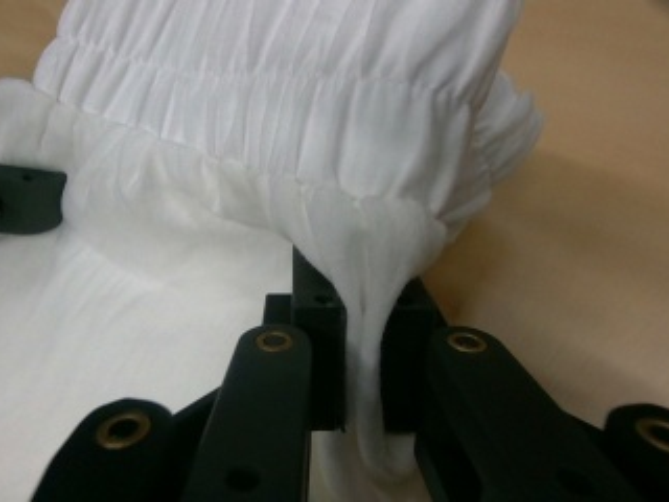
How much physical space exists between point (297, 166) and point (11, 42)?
0.283 m

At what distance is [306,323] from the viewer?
0.079 meters

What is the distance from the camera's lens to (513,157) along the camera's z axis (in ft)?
0.462

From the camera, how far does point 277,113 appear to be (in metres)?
0.119

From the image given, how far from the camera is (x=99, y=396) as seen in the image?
0.148 meters

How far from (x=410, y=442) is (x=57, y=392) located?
137mm

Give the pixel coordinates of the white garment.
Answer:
(295, 72)

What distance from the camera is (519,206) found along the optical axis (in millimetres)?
159

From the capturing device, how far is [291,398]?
0.060 metres

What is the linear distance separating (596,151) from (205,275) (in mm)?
142

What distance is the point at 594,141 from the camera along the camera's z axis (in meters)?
0.164

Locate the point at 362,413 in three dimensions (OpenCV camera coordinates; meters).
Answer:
(0.005, 0.029, 0.081)

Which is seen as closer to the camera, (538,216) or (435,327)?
(435,327)

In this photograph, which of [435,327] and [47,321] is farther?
[47,321]

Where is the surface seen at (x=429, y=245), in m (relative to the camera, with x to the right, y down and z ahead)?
(0.019, -0.001, 0.095)

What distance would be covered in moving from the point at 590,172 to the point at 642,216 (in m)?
0.021

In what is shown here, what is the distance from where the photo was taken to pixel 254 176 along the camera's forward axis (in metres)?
0.119

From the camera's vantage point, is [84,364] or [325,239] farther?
[84,364]
